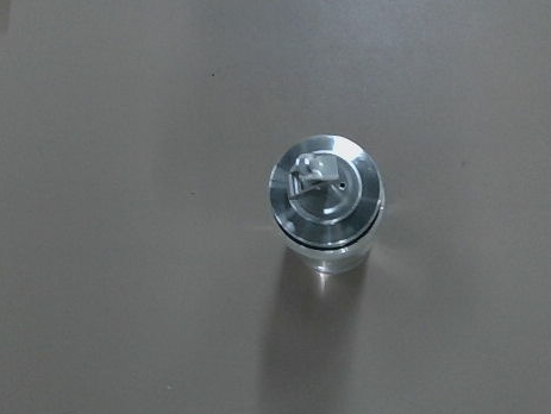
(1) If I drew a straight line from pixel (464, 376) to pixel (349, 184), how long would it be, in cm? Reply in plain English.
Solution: The 3D distance between pixel (464, 376) and pixel (349, 184) comes to 21.8 centimeters.
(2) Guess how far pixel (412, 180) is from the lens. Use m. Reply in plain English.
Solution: The depth of pixel (412, 180) is 0.404 meters.
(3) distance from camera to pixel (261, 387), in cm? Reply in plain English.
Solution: The distance between the lens and pixel (261, 387) is 39.5 centimeters.
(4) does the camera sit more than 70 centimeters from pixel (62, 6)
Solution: Nope
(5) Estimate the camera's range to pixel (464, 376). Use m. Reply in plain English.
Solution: In this image, the depth of pixel (464, 376) is roughly 0.384 meters.
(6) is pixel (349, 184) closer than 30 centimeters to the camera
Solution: Yep
